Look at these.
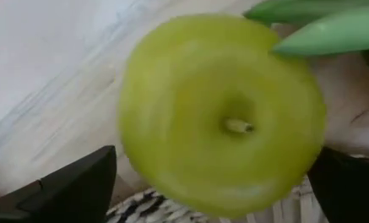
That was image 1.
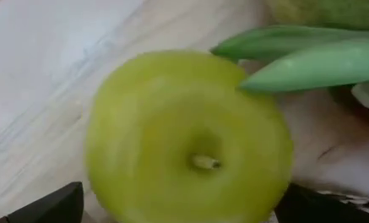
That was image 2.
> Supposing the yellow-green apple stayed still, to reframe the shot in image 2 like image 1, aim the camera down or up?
down
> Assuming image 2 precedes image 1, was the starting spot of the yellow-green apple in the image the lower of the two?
yes
